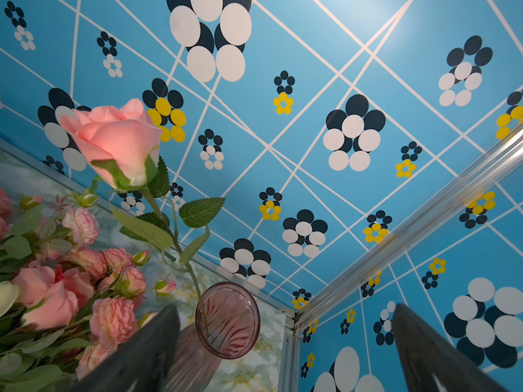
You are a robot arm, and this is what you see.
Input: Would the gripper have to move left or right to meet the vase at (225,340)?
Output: left
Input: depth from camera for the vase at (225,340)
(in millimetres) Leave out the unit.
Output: 292
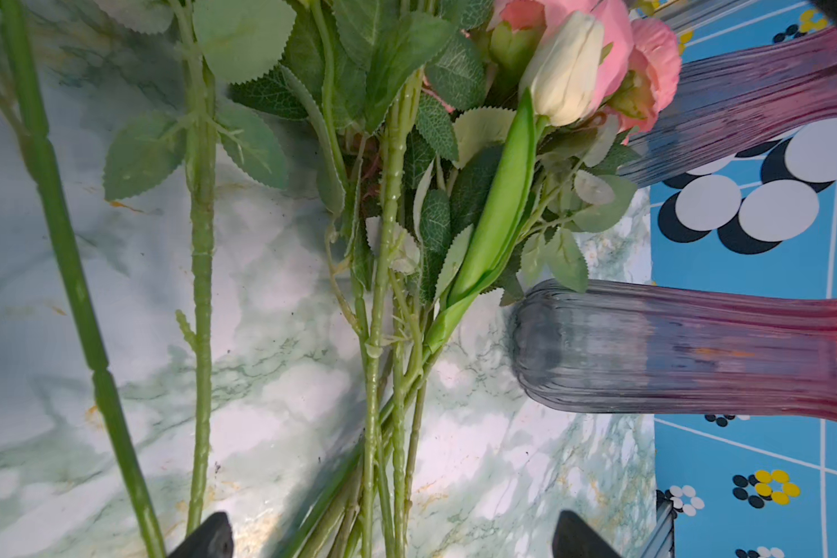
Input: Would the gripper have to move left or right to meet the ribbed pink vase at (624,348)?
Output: right
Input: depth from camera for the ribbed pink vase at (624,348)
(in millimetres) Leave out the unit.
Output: 253
